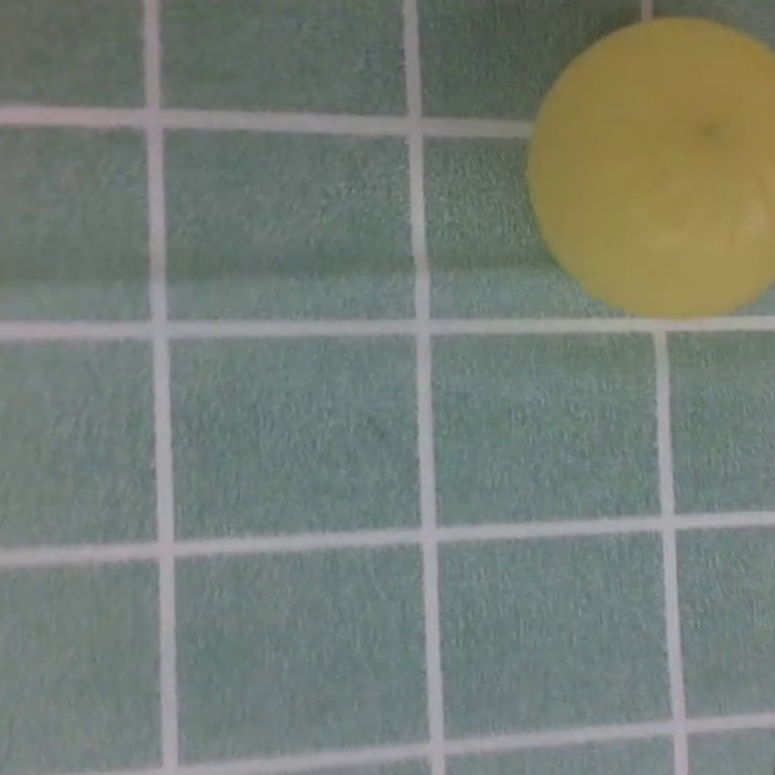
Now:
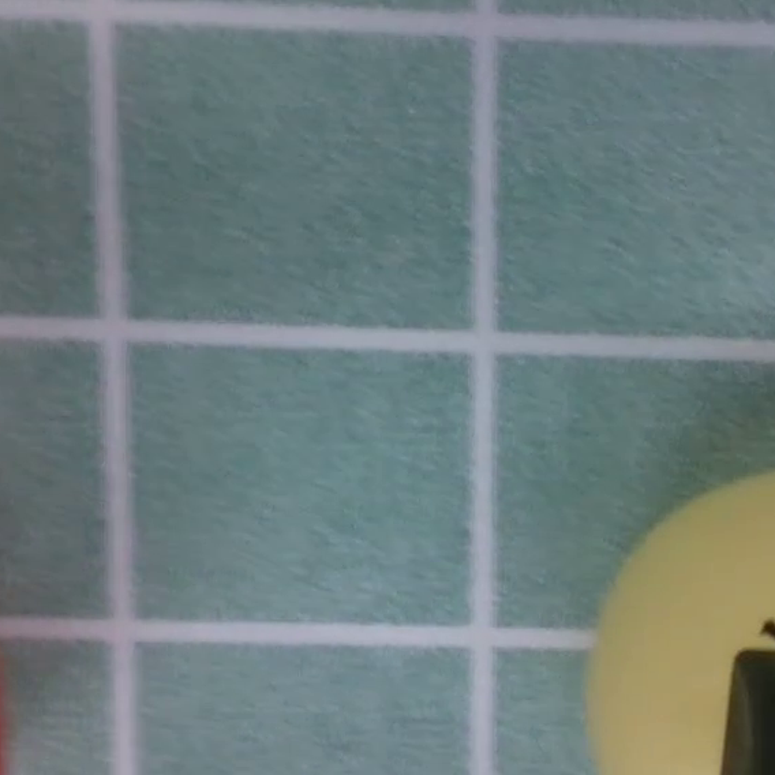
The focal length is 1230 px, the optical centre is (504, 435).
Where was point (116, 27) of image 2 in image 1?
out of view
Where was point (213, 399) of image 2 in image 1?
out of view
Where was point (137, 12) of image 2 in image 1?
out of view
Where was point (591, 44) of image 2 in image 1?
out of view
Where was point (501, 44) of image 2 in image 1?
out of view
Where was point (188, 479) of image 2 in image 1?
out of view
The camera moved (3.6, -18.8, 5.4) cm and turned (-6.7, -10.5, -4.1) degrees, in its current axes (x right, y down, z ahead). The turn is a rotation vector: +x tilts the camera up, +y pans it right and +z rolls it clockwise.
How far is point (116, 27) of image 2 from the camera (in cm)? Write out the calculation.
In image 1: out of view, so can't triangulate
Estimated depth ≈ 15.6 cm
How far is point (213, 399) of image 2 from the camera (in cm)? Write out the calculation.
In image 1: out of view, so can't triangulate
Estimated depth ≈ 16.1 cm
